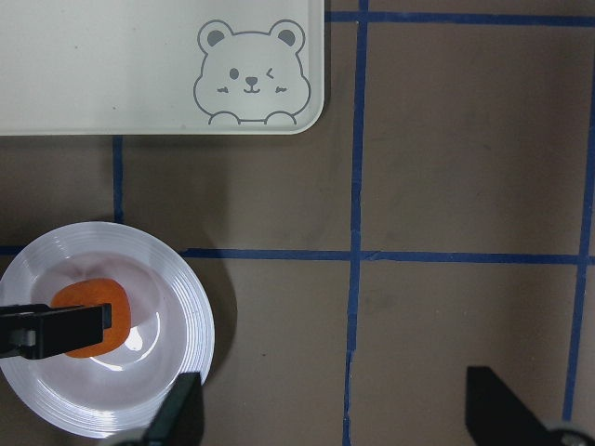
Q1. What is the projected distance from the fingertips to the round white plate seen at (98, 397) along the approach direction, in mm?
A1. Around 271 millimeters forward.

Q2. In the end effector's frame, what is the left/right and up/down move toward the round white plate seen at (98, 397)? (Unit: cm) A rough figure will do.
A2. Shift 22 centimeters to the left and 15 centimeters down.

